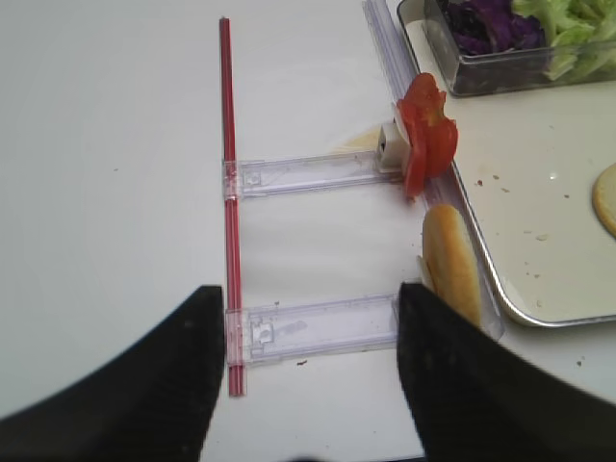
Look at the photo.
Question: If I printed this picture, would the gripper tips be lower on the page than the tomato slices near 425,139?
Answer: yes

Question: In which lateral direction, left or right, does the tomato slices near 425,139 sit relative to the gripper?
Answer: right

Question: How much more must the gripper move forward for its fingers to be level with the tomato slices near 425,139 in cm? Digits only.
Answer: 26

